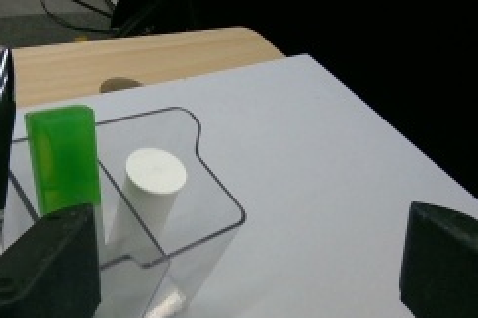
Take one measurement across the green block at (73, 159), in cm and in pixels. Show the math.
True size ≈ 2.2 cm
Endpoints: (33, 163), (96, 157)
Size in pixels = sqrt((96 - 33)^2 + (163 - 157)^2) = 63 px
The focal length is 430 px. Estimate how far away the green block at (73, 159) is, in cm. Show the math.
Depth = focal length * true size / size in pixels = 430 * 2.2 / 63 = 15.0 cm
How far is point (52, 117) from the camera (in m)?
0.149
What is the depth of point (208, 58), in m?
0.485
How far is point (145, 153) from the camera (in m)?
0.191
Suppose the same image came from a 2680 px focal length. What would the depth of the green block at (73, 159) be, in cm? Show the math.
Depth = focal length * true size / size in pixels = 2680 * 2.2 / 63 = 93.6 cm
